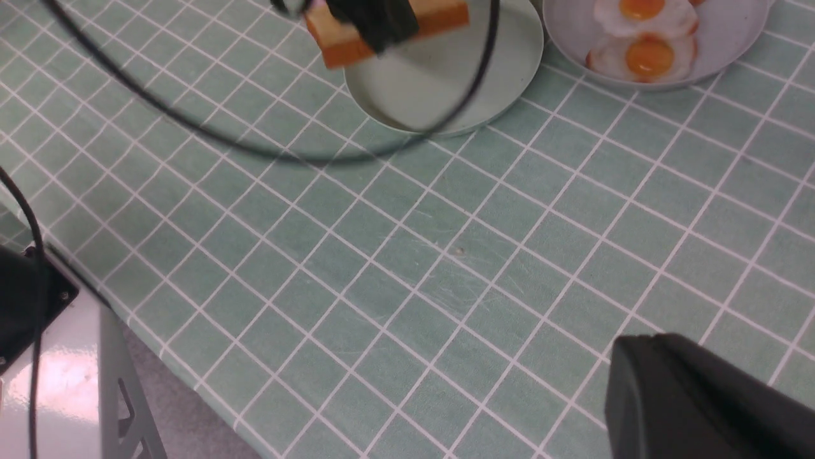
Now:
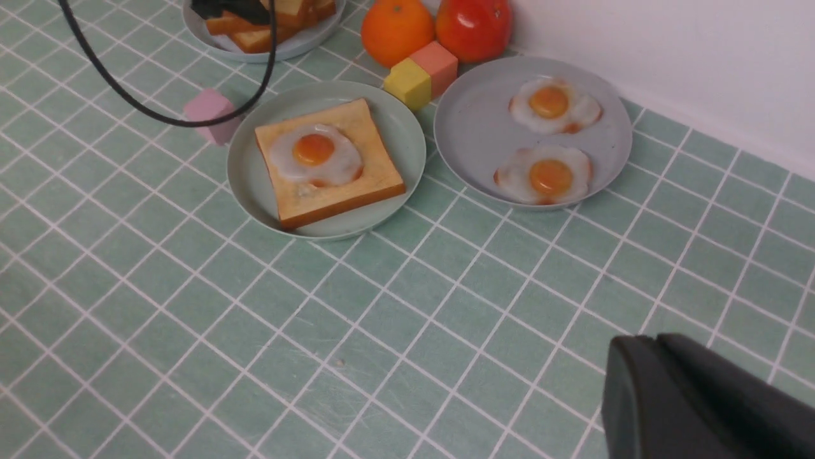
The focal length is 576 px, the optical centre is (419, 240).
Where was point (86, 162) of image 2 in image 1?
[216, 75]
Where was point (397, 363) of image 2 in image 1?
[516, 251]
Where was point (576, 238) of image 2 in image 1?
[710, 119]
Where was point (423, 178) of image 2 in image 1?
[540, 68]
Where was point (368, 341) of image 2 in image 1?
[486, 231]
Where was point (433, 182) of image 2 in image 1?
[550, 70]
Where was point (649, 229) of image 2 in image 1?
[796, 106]
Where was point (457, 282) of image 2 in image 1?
[577, 171]
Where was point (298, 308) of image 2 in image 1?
[417, 201]
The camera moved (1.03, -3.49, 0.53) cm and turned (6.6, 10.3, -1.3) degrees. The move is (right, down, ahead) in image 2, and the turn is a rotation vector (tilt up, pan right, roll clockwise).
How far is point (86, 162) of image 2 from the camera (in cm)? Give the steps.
Same point in image 1: (216, 75)
Lens distortion: small
With the camera's turn undone = (216, 75) rotated by (-6.6, -10.3, 1.3) degrees = (101, 128)
Disparity in y = 128 - 162 = -34 px
Pixels from centre = 128 - 240 = -112 px
Depth = (focal length * move down - pixels from centre * move ahead) / disparity = (576 * (-3.49) - (-112) * 0.53) / (-34) = (-2010.24 - (-59.36)) / (-34) = -1950.88 / (-34) = 57.4 cm
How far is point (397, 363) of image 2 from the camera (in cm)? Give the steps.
Same point in image 1: (516, 251)
Lens distortion: small
With the camera's turn undone = (516, 251) rotated by (-6.6, -10.3, 1.3) degrees = (411, 318)
Disparity in y = 318 - 363 = -45 px
Pixels from centre = 318 - 240 = 78 px
Depth = (focal length * move down - pixels from centre * move ahead) / disparity = (576 * (-3.49) - 78 * 0.53) / (-45) = (-2010.24 - 41.34) / (-45) = -2051.58 / (-45) = 45.6 cm
